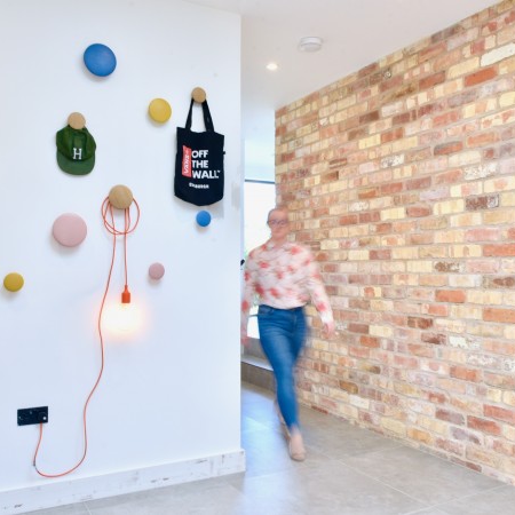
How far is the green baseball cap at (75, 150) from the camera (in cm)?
234.6
